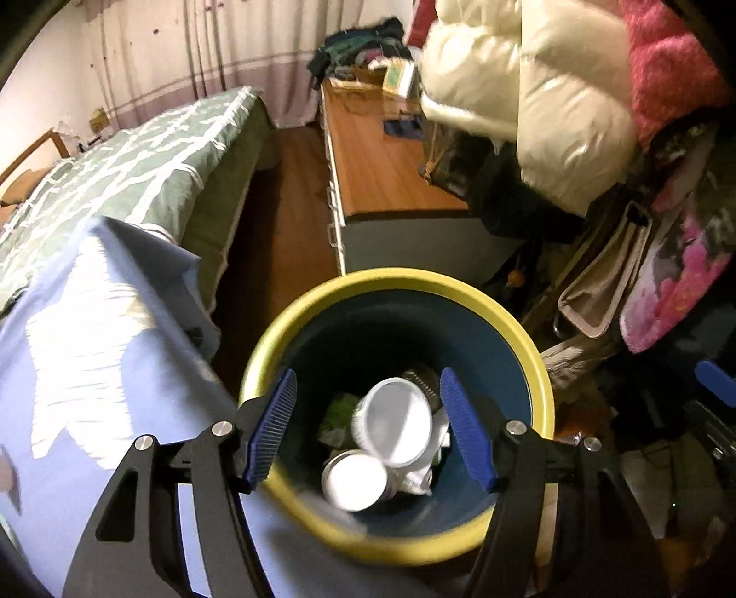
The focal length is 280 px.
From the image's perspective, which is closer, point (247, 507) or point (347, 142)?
point (247, 507)

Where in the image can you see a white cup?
[396,421]

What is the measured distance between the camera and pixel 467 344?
26.8 cm

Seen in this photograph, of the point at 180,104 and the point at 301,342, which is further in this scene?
the point at 180,104

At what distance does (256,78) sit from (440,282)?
2.755 metres

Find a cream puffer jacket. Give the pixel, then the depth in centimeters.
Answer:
[529, 101], 16.9 centimeters

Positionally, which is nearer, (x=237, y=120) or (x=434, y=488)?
(x=434, y=488)

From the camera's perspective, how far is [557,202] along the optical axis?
0.226 m

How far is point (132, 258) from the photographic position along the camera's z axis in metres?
0.224

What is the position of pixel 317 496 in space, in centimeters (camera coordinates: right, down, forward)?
(-3.8, 15.2, 18.4)

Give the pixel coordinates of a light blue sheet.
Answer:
[92,368]

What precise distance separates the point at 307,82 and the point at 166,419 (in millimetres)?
2797

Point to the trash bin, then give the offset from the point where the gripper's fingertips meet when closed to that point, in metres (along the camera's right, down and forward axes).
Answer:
[520,331], offset (0.134, -0.010, 0.087)

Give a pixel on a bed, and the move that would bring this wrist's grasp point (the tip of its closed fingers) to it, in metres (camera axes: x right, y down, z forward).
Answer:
[152, 166], offset (-0.734, -0.508, 0.554)

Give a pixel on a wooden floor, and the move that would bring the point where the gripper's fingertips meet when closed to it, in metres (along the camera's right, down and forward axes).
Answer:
[281, 221], offset (-0.464, -0.487, 1.340)

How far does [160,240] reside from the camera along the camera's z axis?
30.5 cm

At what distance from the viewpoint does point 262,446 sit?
0.072 metres

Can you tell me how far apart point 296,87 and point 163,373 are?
276.7 cm

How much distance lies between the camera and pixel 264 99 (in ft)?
6.506

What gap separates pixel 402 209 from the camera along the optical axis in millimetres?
522

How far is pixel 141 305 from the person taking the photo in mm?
174

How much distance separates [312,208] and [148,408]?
1562mm

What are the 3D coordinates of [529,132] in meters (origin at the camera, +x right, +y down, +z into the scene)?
(0.146, -0.153, 0.187)
